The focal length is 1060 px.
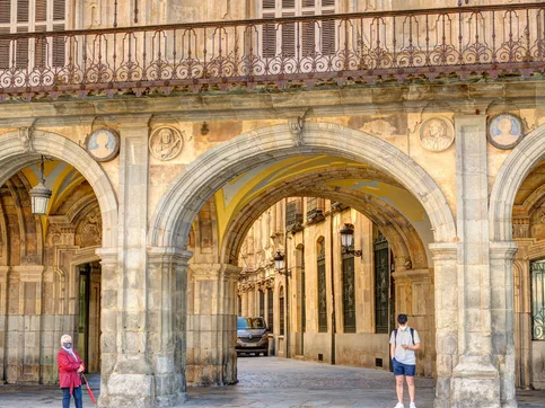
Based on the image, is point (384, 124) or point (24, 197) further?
point (24, 197)

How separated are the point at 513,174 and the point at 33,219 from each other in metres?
10.0

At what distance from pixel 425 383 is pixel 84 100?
8969 millimetres

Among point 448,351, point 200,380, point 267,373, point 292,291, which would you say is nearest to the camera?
point 448,351

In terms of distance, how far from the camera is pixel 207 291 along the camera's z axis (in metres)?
20.4

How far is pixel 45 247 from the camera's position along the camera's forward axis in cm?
2078

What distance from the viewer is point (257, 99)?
49.6 ft

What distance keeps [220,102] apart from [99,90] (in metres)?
1.73

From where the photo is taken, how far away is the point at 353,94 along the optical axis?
14807 millimetres

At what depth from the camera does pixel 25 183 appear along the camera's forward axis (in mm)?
19976

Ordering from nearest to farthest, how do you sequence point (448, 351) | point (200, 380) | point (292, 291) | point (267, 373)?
point (448, 351) → point (200, 380) → point (267, 373) → point (292, 291)

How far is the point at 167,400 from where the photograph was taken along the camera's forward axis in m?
15.3

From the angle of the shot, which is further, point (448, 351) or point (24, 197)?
point (24, 197)

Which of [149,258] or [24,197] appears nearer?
[149,258]

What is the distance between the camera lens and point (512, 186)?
1448 centimetres

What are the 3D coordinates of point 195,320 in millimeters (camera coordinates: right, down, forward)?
(-1468, 2234, 20353)

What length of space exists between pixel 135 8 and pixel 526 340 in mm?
8978

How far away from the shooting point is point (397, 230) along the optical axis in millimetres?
22938

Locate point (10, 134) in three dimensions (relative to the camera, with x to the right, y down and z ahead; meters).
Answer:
(-3.92, -1.04, 15.98)

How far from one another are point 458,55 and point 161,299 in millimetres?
5449

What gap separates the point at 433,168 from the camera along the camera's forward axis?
14.7 metres

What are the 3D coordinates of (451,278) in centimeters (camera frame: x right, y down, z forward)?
(245, 103, 1451)

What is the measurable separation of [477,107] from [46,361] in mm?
10193
